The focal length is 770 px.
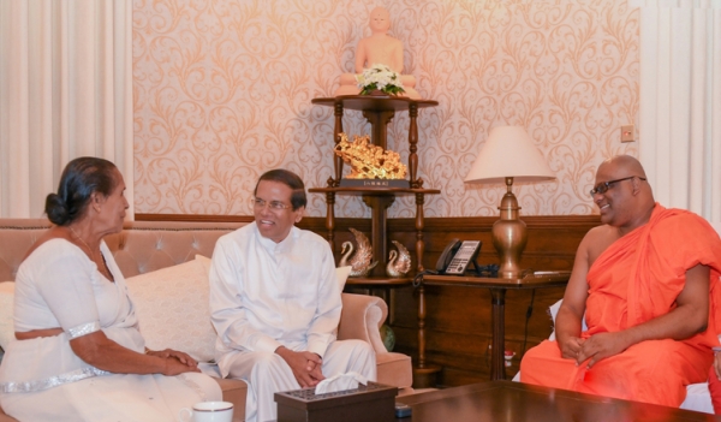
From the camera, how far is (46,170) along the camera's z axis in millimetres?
3889

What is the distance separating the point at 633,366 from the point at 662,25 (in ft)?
6.12

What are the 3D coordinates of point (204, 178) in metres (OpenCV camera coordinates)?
(-0.95, -0.20, 4.71)

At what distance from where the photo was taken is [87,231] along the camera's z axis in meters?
2.44

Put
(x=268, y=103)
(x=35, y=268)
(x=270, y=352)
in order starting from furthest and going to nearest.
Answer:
1. (x=268, y=103)
2. (x=270, y=352)
3. (x=35, y=268)

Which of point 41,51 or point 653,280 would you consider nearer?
point 653,280

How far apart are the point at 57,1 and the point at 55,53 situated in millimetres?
267

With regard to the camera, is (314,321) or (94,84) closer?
(314,321)

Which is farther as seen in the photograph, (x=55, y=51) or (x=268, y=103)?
(x=268, y=103)

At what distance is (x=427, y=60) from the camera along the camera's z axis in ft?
17.2

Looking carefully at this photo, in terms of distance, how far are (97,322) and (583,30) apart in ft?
10.5

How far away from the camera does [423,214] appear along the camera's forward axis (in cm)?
515

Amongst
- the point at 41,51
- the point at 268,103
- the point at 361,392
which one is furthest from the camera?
the point at 268,103

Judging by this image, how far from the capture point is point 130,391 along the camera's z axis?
7.82ft

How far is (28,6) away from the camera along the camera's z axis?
3889mm

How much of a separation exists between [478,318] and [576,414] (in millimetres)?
2809

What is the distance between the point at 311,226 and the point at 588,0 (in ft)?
7.27

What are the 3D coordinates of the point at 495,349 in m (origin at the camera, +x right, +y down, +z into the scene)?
(0.67, 0.68, 3.83)

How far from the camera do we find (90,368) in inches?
92.7

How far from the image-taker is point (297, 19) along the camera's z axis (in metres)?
5.11

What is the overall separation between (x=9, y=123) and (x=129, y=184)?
0.66 m

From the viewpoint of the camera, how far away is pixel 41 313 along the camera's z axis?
7.57ft

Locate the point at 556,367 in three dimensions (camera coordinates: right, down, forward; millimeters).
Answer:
(778, 618, 3062)
